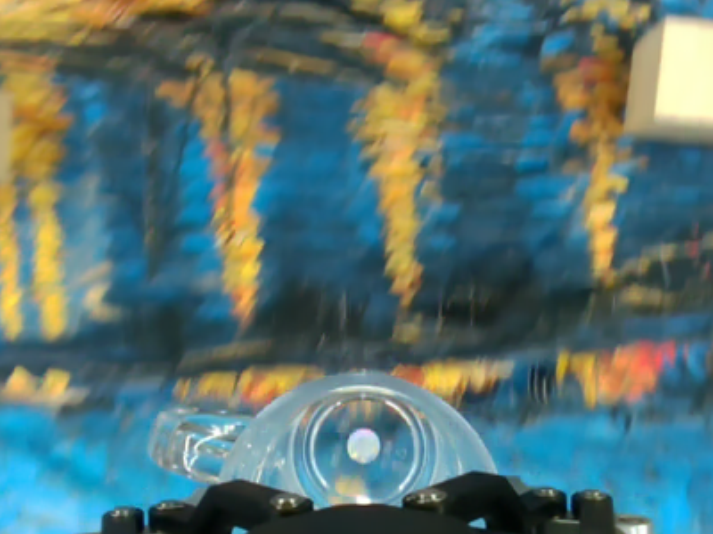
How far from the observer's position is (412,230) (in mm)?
548

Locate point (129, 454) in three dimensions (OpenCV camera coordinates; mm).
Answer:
(-156, 129, 553)

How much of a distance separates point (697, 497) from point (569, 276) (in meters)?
0.174

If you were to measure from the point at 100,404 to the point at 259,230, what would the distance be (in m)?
0.162

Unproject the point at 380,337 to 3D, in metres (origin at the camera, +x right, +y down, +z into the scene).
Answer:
(0.016, 0.048, 0.549)

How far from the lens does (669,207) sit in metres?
0.545

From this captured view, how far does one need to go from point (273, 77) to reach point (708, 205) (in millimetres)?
307

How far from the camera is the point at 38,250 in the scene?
55.3 cm

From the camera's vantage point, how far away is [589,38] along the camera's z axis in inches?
21.43

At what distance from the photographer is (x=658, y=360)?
1.791ft

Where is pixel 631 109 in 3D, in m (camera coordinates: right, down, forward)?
(0.181, -0.104, 0.531)

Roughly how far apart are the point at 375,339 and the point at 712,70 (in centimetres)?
27.0

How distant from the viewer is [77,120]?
21.71 inches

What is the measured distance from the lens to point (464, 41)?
546mm

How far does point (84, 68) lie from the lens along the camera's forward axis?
0.551 metres

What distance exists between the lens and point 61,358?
1.814 feet

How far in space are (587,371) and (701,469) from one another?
0.336 feet

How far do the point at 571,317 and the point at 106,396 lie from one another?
0.322 meters
